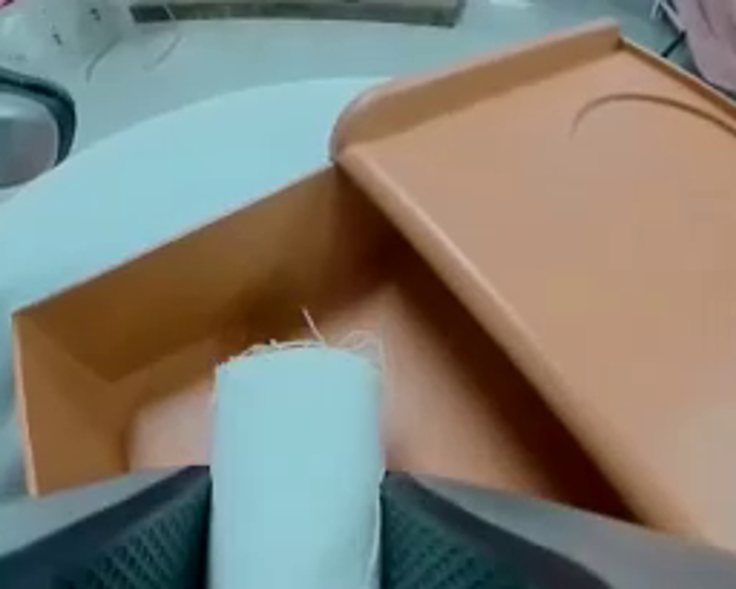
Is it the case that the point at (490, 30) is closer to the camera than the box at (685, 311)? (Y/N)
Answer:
N
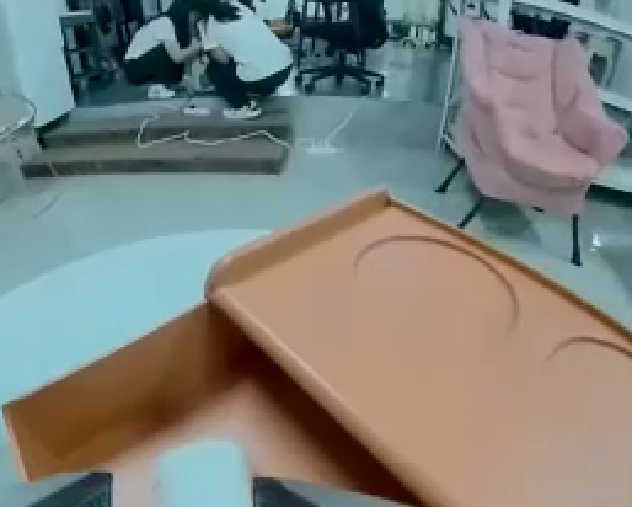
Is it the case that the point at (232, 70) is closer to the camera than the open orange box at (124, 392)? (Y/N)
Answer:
N
